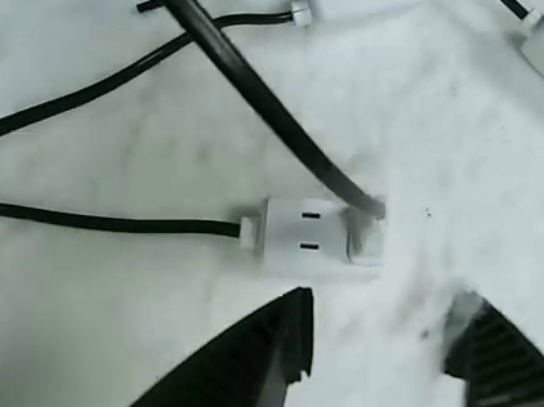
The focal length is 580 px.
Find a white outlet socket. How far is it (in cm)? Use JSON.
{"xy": [302, 236], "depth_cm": 22.8}
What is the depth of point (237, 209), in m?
0.235
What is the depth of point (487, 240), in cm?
24.8
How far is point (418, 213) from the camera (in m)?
0.247
